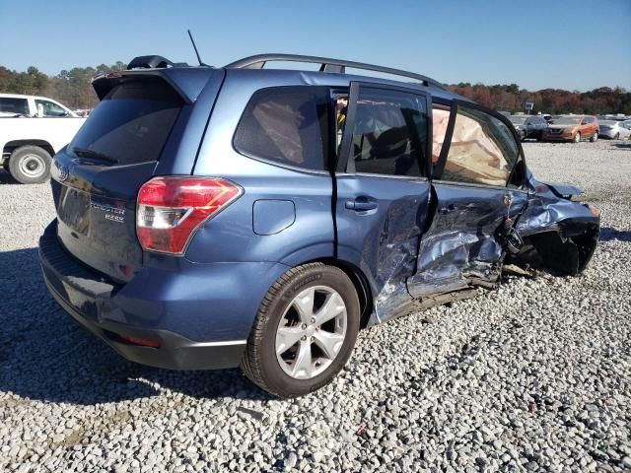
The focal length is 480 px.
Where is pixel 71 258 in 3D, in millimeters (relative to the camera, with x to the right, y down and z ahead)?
(-1417, 129, 2799)

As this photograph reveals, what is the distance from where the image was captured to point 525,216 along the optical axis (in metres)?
4.29

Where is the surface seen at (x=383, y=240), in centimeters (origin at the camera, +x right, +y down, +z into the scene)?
(42, 3, 302)

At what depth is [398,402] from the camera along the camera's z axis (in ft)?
9.09

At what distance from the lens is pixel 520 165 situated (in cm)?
424

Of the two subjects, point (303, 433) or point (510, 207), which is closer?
point (303, 433)

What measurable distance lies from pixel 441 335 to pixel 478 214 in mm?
1005

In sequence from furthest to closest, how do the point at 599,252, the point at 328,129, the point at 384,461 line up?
1. the point at 599,252
2. the point at 328,129
3. the point at 384,461

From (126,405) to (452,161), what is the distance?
276cm

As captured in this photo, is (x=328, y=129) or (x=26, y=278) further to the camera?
(x=26, y=278)

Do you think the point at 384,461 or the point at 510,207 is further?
the point at 510,207

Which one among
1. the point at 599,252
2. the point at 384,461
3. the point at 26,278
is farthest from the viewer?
the point at 599,252

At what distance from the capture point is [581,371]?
10.4 ft

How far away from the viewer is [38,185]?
1001cm

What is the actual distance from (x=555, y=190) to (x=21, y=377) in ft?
15.5

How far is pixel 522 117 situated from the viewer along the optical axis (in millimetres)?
31266

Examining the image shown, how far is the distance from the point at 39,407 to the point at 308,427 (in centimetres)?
148

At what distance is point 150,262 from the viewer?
2273 mm

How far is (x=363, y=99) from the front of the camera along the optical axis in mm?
2979

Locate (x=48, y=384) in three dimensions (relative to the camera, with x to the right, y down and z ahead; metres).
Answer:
(-1.58, 0.88, 2.85)

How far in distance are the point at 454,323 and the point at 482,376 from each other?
0.78 m

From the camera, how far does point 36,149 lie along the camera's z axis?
33.0ft

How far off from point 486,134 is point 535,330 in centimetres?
163
